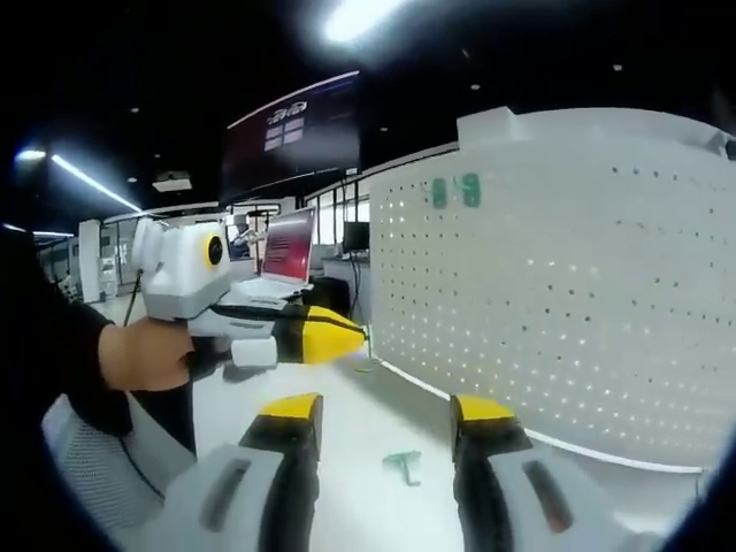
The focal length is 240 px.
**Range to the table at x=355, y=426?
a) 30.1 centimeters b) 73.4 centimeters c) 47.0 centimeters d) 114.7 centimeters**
a)

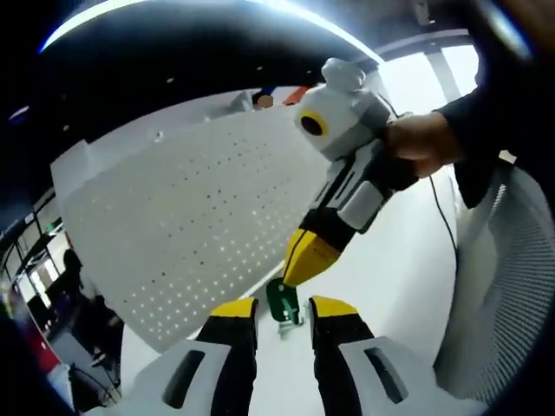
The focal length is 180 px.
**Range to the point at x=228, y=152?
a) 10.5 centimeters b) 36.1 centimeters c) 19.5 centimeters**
b)

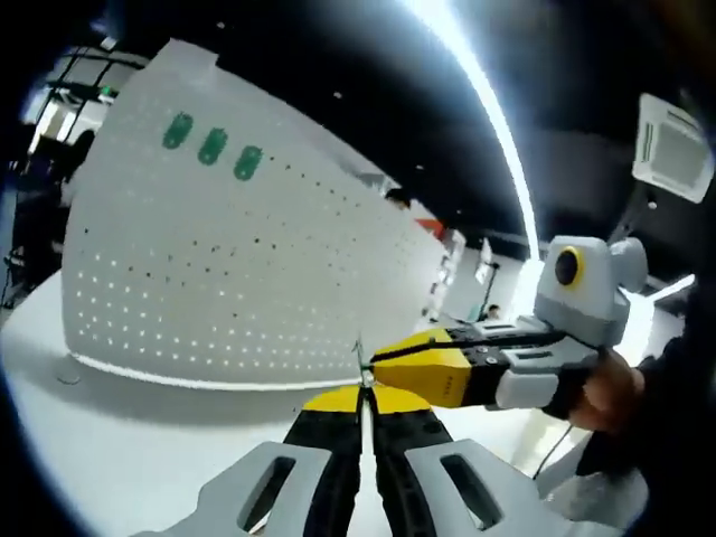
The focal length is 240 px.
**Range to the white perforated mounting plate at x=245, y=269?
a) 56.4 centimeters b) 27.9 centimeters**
b)

